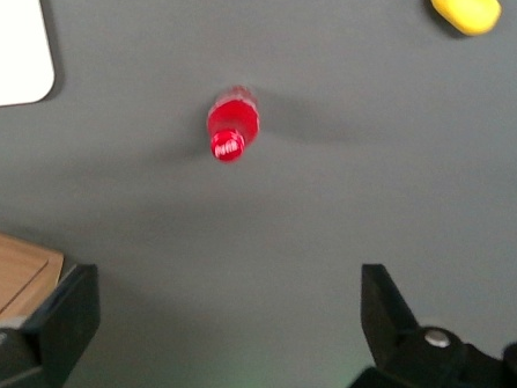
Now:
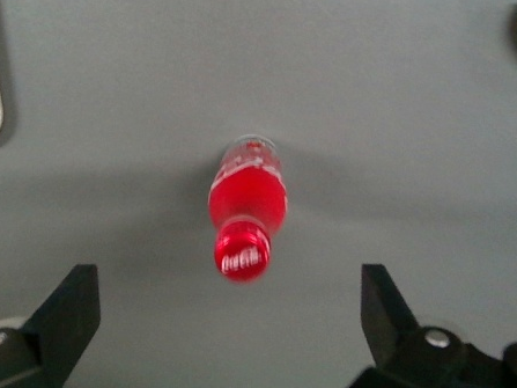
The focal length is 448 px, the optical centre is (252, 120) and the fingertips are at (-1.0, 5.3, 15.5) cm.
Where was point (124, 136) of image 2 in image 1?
[144, 87]
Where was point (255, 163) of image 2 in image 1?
[237, 98]
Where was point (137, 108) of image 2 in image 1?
[153, 66]
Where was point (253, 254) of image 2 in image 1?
[234, 144]
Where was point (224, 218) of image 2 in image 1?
[217, 132]
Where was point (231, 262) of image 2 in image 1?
[221, 149]
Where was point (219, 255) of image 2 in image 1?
[213, 146]
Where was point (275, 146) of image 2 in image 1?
[255, 91]
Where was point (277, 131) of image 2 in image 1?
[255, 79]
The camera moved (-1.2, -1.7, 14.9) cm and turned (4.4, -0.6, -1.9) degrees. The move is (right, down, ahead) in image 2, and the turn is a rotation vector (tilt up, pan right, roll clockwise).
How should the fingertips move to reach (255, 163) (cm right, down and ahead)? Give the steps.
Match in image 1: (237, 98)
Lens distortion: small
With the camera's turn undone = (237, 98) rotated by (-4.4, 0.6, 1.9) degrees = (242, 132)
Parallax in y = 132 − 163 = -31 px
Pixels from centre = 132 − 120 = 12 px
Depth = (focal length × move down − pixels from centre × move ahead) ÷ parallax = (448 × (-1.7) − 12 × 14.9) ÷ (-31) = (-761.6 − 178.8) ÷ (-31) = -940.4 ÷ (-31) = 30.3 cm
Right of the camera = (x − centre x) × depth ÷ focal length = (255 − 252) × 30.3 ÷ 448 = 0.2 cm
Down from the camera = (y − centre y) × depth ÷ focal length = (163 − 120) × 30.3 ÷ 448 = 2.9 cm
Offset = (right, down, depth) − fingertips = (0.2, 2.9, 30.3) − (-1.0, 5.3, 15.5) = (1.2, -2.4, 14.8) cm
Between the fingers? no
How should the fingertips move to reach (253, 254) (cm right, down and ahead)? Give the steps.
Match in image 1: (234, 144)
Lens distortion: small
With the camera's turn undone = (234, 144) rotated by (-4.4, 0.6, 1.9) degrees = (237, 178)
Parallax in y = 178 − 254 = -76 px
Pixels from centre = 178 − 120 = 58 px
Depth = (focal length × move down − pixels from centre × move ahead) ÷ parallax = (448 × (-1.7) − 58 × 14.9) ÷ (-76) = (-761.6 − 864.2) ÷ (-76) = -1625.8 ÷ (-76) = 21.4 cm
Right of the camera = (x − centre x) × depth ÷ focal length = (253 − 252) × 21.4 ÷ 448 = 0.0 cm
Down from the camera = (y − centre y) × depth ÷ focal length = (254 − 120) × 21.4 ÷ 448 = 6.4 cm
Offset = (right, down, depth) − fingertips = (0.0, 6.4, 21.4) − (-1.0, 5.3, 15.5) = (1.0, 1.1, 5.9) cm
Between the fingers? no
